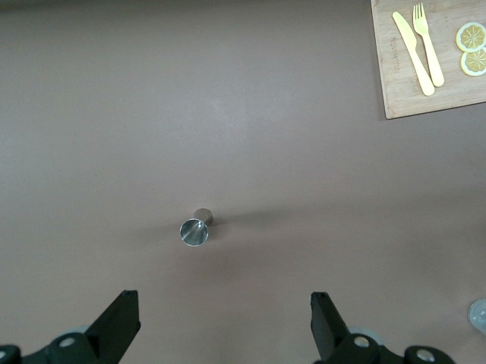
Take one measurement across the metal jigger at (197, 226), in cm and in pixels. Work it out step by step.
True size ≈ 4.3 cm
Edges: (190, 219), (208, 236)
Apparent size = √((208 - 190)² + (236 - 219)²) = 25 px
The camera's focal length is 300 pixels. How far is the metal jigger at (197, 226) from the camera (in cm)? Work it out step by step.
Distance = focal length × true size / apparent size = 300 × 4.3 / 25 = 51.6 cm
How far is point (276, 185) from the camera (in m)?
0.608
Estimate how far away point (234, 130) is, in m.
0.594
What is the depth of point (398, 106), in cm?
57.8
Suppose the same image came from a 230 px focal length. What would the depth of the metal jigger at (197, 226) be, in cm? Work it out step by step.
Distance = focal length × true size / apparent size = 230 × 4.3 / 25 = 39.6 cm
